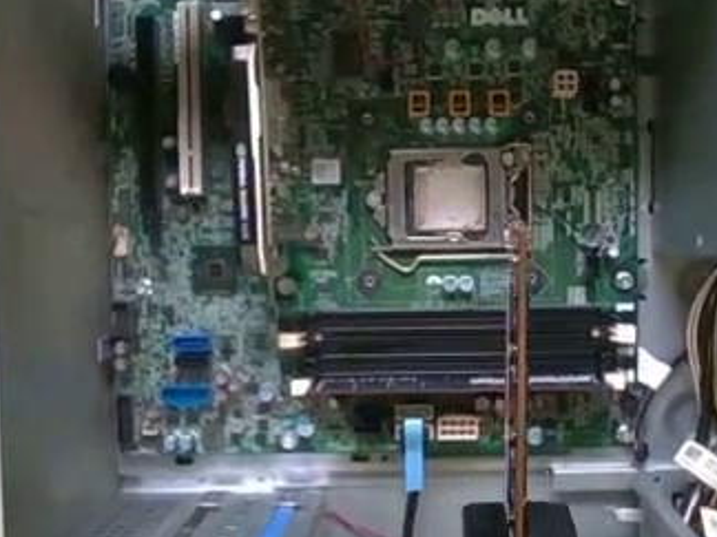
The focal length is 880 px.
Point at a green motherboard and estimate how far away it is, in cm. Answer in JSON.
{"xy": [445, 104], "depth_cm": 40.5}
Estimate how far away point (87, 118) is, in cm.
38.4
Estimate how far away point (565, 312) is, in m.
0.41
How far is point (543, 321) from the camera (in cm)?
40.3
